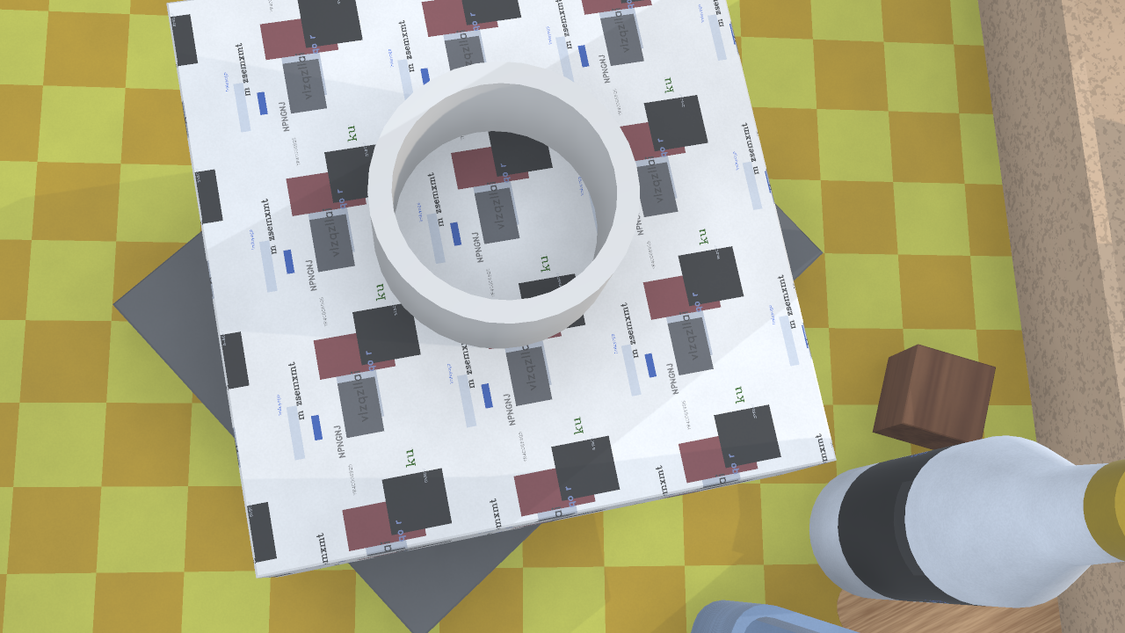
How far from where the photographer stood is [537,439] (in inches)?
17.84

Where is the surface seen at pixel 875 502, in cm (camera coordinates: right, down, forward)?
(12.4, 7.3, 49.3)

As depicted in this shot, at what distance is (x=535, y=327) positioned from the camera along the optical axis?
42.6cm

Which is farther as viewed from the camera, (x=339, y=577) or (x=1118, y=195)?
(x=1118, y=195)

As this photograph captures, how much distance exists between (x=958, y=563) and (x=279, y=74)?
0.990 ft

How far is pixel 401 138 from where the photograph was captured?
0.420 metres

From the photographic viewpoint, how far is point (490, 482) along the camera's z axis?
1.470 ft

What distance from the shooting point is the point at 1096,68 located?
632 millimetres

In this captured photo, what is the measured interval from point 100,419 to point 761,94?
343 millimetres

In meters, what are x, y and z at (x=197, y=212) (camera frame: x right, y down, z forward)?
(-0.166, -0.047, 0.569)

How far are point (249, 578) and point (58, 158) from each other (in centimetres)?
20.8

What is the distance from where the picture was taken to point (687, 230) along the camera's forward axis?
1.559 feet

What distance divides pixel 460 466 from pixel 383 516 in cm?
3.2

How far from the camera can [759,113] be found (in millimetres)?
610

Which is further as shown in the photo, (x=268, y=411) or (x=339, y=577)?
(x=339, y=577)

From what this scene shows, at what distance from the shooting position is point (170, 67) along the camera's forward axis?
581 millimetres

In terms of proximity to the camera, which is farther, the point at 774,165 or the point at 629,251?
the point at 774,165
